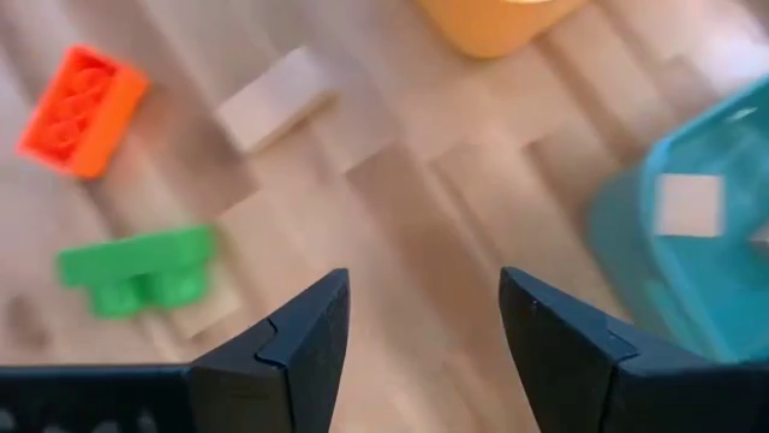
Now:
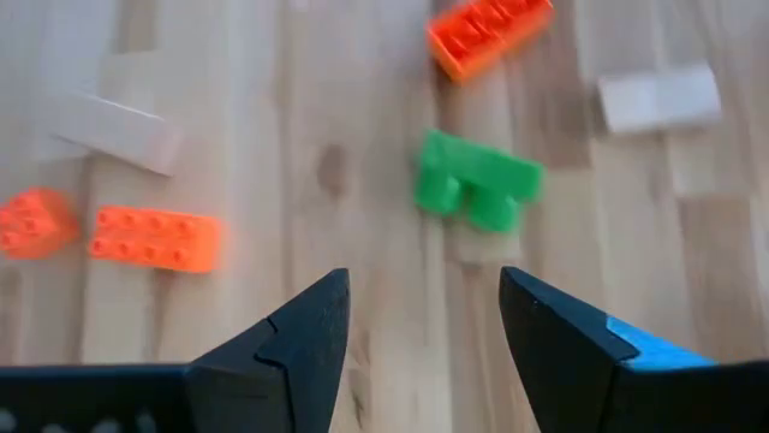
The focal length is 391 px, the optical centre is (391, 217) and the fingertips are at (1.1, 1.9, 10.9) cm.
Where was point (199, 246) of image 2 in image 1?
out of view
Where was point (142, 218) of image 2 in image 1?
out of view
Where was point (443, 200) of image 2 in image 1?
[122, 303]
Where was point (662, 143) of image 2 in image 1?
[310, 129]
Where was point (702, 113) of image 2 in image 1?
[318, 91]
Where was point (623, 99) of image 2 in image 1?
[242, 114]
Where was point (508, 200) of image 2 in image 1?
[170, 275]
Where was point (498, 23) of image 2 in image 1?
[86, 102]
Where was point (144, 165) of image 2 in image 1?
out of view
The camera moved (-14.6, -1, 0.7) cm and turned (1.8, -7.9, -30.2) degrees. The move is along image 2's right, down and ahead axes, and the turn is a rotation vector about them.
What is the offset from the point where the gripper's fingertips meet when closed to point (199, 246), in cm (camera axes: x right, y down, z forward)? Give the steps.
Match in image 1: out of view, so can't triangulate
Depth ≈ 22.0 cm
Right of the camera = (x - centre x) · depth / focal length = (199 - 391) · 22.0 / 391 = -10.8 cm
Down from the camera = (y - centre y) · depth / focal length = (246 - 217) · 22.0 / 391 = 1.6 cm
Offset = (right, down, depth) - fingertips = (-10.8, 1.6, 22.0) - (1.1, 1.9, 10.9) = (-11.9, -0.3, 11.1) cm
If I closed now, would that point be between the fingertips? no
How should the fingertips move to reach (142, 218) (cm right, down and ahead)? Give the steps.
Match in image 1: out of view, so can't triangulate
Depth ≈ 22.0 cm
Right of the camera ≈ -14.2 cm
Down from the camera ≈ 0.0 cm
Offset = (right, down, depth) - fingertips = (-14.2, 0.0, 22.0) - (1.1, 1.9, 10.9) = (-15.3, -1.9, 11.1) cm
If I closed now, would that point be between the fingertips? no
